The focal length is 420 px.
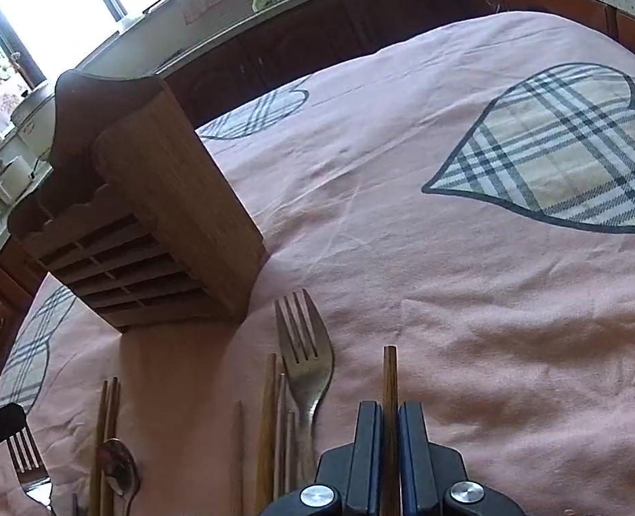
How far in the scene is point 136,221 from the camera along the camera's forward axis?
0.682 ft

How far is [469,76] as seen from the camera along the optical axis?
345 mm

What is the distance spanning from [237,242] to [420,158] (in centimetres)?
13.9

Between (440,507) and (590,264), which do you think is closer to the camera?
(440,507)

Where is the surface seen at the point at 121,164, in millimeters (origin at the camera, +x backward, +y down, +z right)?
(-189, -48, -99)

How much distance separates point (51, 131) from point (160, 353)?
5.745 ft

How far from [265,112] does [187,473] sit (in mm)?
435

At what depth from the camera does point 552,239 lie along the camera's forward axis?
0.610ft

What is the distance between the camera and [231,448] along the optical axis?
193mm

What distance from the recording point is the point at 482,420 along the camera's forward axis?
14.4 centimetres

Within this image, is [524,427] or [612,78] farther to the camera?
[612,78]

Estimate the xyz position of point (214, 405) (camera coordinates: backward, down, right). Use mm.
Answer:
(-218, 80, -60)

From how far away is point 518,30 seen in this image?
38.8 centimetres

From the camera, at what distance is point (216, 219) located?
24.7cm

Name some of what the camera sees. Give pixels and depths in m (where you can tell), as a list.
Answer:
- single brown wooden chopstick [388, 450]
- pink heart-patterned cloth [578, 316]: 0.150 m
- steel fork [303, 357]: 0.210 m

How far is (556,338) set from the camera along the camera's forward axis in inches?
5.91

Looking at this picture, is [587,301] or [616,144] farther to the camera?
[616,144]

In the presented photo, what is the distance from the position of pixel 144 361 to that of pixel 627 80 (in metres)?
0.426
